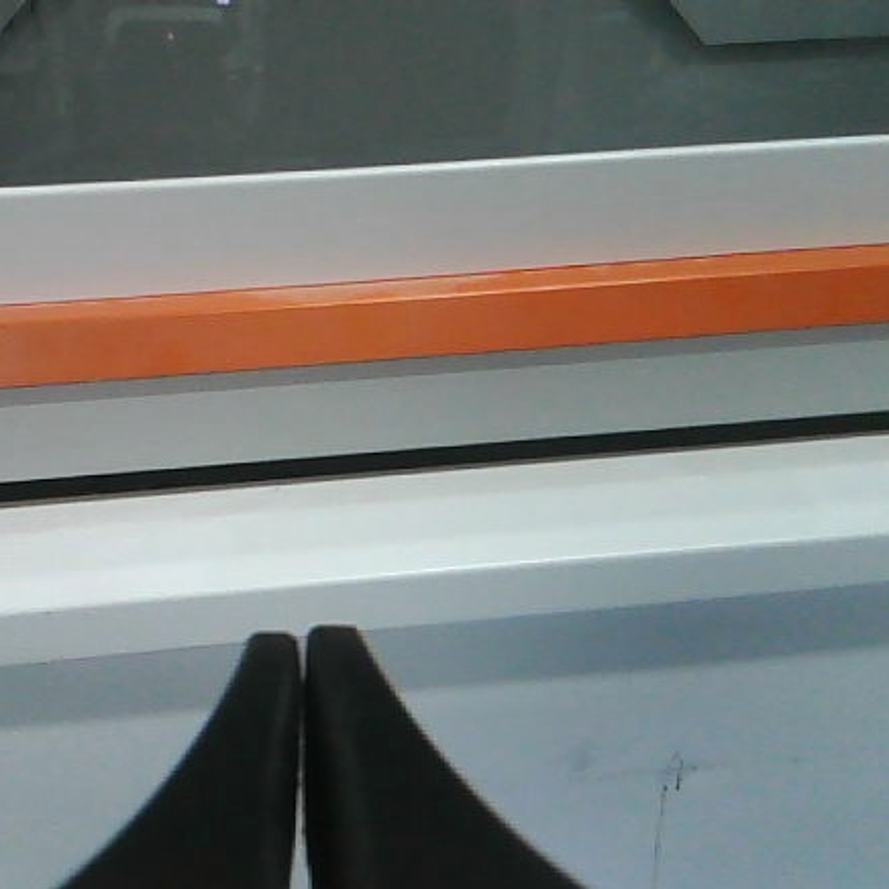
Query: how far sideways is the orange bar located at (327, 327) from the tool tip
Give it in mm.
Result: right by 11
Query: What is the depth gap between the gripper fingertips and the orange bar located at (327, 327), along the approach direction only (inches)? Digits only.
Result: 8.0
